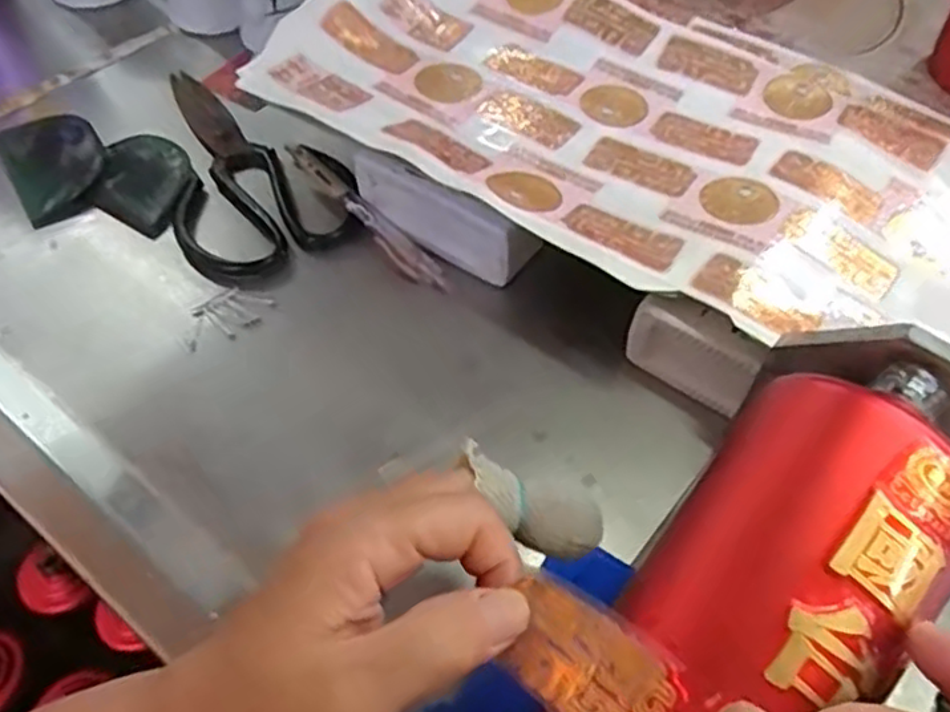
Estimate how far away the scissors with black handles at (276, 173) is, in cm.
49.1
